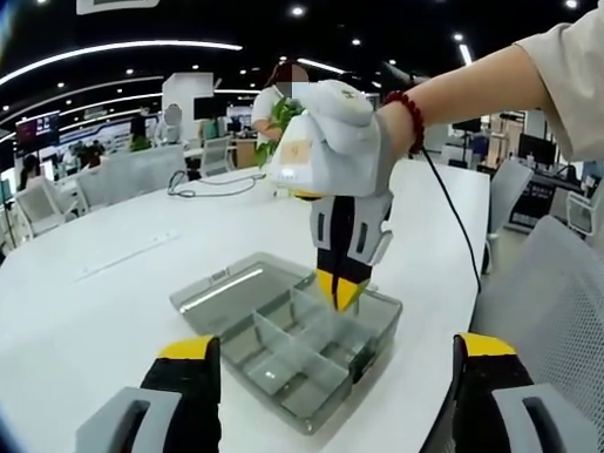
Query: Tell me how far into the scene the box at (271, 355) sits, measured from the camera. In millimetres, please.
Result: About 232 millimetres.
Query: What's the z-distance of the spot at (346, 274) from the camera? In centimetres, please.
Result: About 21.3 centimetres.
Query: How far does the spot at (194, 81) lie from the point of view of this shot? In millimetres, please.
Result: About 4495 millimetres.
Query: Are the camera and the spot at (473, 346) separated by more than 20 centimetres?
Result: No.
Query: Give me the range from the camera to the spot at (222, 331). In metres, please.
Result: About 0.229 metres.
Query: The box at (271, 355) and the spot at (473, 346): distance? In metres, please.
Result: About 0.203 metres.
